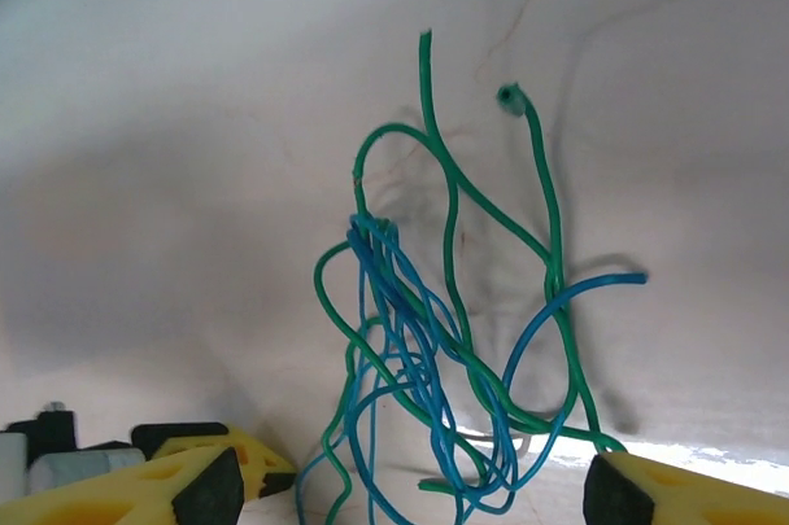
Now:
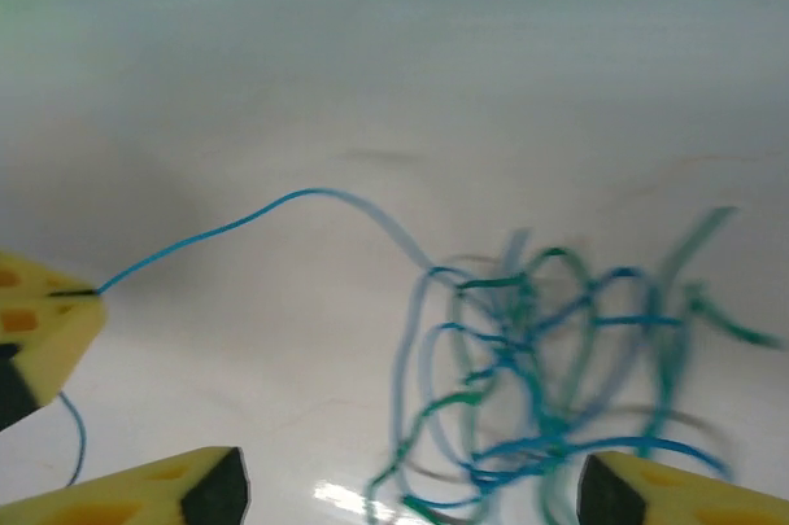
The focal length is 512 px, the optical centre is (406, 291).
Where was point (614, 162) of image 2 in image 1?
[465, 9]
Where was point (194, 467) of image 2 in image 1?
on the gripper
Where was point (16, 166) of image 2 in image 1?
out of view
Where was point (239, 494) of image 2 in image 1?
on the gripper
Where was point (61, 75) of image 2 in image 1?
out of view
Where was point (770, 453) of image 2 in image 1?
[722, 296]
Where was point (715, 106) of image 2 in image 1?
out of view
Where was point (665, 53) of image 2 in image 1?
out of view
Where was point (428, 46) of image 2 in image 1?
out of view
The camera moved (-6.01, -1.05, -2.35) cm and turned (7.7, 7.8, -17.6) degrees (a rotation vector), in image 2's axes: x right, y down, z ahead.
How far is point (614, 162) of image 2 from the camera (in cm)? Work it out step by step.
Same point in image 1: (465, 9)
Lens distortion: small
Corrected for the turn = (465, 9) rotated by (-7.7, -7.8, 17.6) degrees = (461, 114)
Disparity in x = 461 - 614 = -153 px
Pixels from centre = 461 - 406 = 55 px
Depth = (focal length * move right - pixels from centre * move ahead) / disparity = (512 * (-6.01) - 55 * (-2.35)) / (-153) = (-3077.12 - (-129.25)) / (-153) = -2947.87 / (-153) = 19.3 cm
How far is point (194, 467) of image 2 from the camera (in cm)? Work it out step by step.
Same point in image 1: it moves with the camera, so can't triangulate
Depth ~ 8.1 cm
